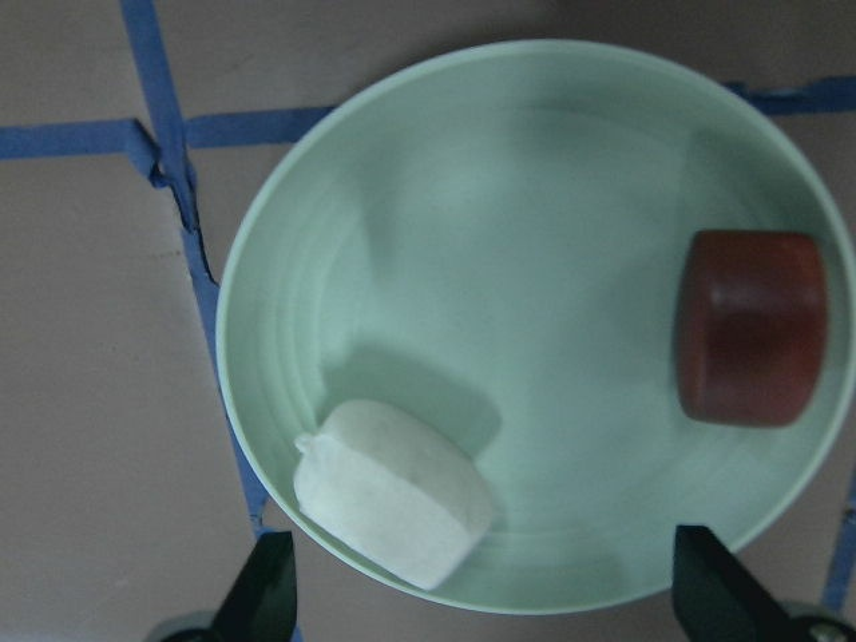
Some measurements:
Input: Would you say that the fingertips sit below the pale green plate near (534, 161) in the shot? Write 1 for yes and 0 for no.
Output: 1.
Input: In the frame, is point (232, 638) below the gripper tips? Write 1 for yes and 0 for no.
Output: 1.
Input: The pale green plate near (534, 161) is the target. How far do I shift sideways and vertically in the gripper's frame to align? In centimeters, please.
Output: To center the pale green plate near (534, 161) on the tool axis, the gripper moves 2 cm right and 10 cm up.
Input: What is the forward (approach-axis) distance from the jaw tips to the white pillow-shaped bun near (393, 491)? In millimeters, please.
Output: Around 31 mm forward.
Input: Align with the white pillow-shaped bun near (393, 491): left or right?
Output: Left, that's it.
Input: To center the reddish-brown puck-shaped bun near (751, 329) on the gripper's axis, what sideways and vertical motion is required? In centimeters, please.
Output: The gripper should go 7 cm right and 5 cm up.
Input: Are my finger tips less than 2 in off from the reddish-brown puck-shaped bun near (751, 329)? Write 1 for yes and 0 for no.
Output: 0
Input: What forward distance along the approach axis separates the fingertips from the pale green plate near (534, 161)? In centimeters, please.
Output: Close to 4 cm.
